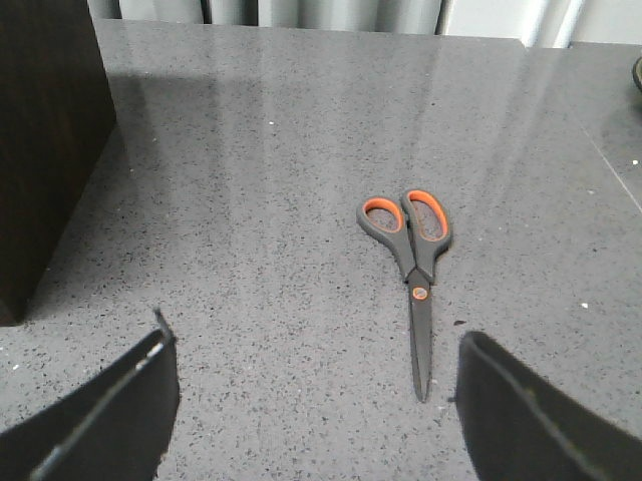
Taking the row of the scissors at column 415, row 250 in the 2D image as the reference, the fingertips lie below it.
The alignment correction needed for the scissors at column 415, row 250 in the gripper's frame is 7.4 cm right and 7.8 cm down.
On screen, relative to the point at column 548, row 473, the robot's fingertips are higher.
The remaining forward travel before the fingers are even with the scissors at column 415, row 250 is 25.2 cm.
